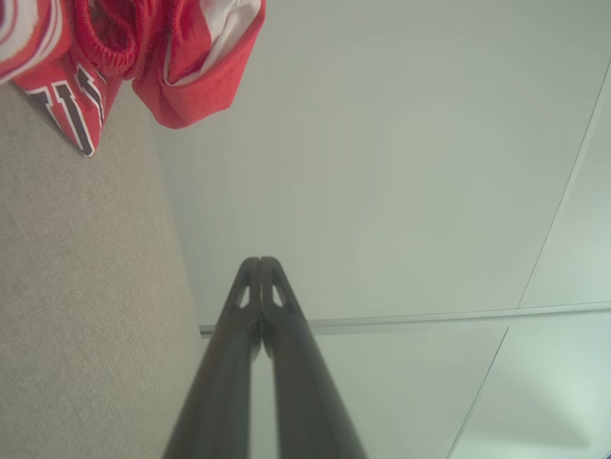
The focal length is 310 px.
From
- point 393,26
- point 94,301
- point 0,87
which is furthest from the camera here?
point 393,26

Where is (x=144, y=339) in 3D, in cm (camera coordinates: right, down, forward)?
(-15.8, 10.8, 29.2)

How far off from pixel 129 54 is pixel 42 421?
215 millimetres

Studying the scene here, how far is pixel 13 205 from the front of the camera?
142 mm

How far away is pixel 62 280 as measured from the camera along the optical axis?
0.586 feet

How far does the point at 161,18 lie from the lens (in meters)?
0.156

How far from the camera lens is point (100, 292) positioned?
22.0cm

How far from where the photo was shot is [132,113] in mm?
300

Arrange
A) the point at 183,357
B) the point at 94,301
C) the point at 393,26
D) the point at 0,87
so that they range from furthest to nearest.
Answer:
the point at 393,26 > the point at 183,357 > the point at 94,301 > the point at 0,87

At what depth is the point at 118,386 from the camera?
0.239 m

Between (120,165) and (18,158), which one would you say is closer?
(18,158)

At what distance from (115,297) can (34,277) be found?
0.293 ft

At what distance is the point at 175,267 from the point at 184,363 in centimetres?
13.7

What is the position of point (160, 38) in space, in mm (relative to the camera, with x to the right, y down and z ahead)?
(-81, -108, 164)

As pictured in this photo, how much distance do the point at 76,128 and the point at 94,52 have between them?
51 mm

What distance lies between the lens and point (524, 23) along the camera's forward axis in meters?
0.534

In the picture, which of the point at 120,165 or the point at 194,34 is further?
the point at 120,165

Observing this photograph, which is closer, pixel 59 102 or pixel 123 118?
pixel 59 102

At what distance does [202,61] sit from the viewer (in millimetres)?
179

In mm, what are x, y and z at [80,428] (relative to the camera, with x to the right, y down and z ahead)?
(-149, 134, 191)

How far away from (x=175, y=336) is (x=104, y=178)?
0.238 meters

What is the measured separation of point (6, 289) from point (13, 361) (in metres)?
0.038

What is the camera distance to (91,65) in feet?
0.532
